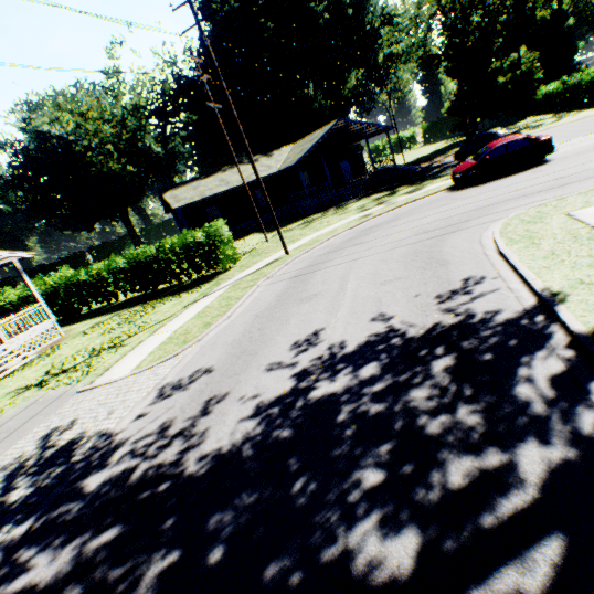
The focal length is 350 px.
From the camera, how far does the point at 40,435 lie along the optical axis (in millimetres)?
9163

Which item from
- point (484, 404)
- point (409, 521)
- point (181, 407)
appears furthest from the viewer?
point (181, 407)

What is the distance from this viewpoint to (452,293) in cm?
808

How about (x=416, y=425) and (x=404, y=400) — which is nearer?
(x=416, y=425)

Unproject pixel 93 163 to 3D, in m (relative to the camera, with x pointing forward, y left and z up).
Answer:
(58.69, 32.41, 21.34)

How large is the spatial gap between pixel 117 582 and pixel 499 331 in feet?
21.8

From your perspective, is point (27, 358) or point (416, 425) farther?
point (27, 358)

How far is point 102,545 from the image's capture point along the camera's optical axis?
5078 millimetres

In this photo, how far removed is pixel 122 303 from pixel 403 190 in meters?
20.8

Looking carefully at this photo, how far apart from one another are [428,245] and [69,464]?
11258 mm

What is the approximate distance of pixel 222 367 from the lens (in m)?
8.94

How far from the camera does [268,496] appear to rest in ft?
15.6

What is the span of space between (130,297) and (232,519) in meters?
22.2

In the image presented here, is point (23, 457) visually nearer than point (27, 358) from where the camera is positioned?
Yes

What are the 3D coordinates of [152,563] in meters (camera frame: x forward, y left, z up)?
(4.49, 1.76, -3.28)

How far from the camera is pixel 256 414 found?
6536 mm

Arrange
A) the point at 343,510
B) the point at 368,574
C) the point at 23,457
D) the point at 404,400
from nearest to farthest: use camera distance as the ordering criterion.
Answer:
the point at 368,574 < the point at 343,510 < the point at 404,400 < the point at 23,457

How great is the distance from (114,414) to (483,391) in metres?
8.04

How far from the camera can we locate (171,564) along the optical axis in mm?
4378

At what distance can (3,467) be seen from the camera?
27.2 feet

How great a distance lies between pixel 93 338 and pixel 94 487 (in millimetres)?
12286

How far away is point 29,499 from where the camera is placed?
6.74 meters

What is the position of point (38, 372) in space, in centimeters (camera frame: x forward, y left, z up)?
(1494, 1035, -304)
